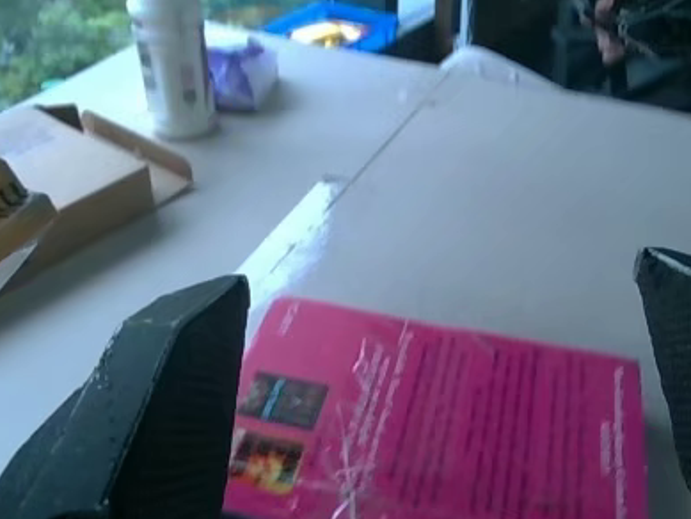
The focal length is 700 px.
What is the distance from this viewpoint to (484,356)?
39.0cm

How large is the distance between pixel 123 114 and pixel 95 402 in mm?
661

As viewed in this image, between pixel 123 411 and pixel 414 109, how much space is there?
67.5 cm

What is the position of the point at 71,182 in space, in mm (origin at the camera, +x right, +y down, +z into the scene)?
(-201, -57, 525)

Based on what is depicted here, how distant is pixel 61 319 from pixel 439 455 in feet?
0.87

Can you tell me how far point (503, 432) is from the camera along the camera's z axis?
1.149 ft

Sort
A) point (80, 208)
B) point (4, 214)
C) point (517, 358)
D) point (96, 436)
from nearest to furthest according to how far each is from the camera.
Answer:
point (96, 436), point (4, 214), point (517, 358), point (80, 208)

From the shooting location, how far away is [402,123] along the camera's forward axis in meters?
0.69

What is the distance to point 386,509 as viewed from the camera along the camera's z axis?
31.7 cm

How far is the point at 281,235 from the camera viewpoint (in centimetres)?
53.6

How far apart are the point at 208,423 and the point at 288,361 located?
30.9 centimetres

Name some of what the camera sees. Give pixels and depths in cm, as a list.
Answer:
- pink book [466, 455]: 33.9 cm

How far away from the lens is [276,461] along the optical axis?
1.111 feet

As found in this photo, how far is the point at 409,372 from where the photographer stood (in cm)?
38.2

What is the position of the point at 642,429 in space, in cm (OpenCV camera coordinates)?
(15.1, 8.7, 35.0)

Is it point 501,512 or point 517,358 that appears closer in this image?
point 501,512

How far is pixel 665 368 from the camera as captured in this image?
0.313 ft

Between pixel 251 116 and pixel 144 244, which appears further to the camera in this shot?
pixel 251 116
